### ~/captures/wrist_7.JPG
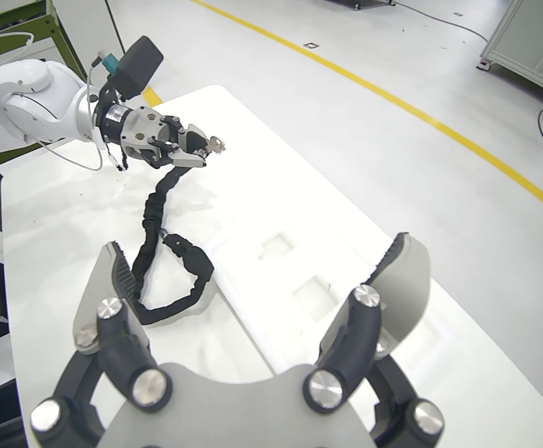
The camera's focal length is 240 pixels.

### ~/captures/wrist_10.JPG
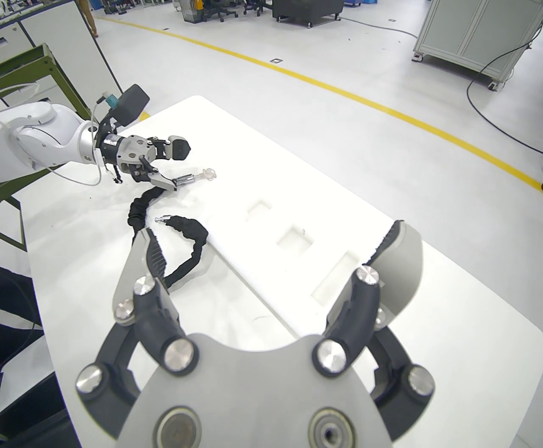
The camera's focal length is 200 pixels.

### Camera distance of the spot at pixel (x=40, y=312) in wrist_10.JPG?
13.9 inches

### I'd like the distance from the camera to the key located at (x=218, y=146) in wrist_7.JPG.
14.1 inches

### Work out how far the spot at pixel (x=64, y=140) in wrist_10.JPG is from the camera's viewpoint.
13.1 inches

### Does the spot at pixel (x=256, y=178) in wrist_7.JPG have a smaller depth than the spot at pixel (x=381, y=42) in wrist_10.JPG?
Yes

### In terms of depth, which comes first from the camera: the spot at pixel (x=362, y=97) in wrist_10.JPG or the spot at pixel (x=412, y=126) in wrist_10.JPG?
The spot at pixel (x=412, y=126) in wrist_10.JPG

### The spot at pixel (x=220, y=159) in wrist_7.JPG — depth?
19.9 inches

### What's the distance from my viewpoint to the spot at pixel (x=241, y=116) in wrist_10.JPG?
67.3 inches

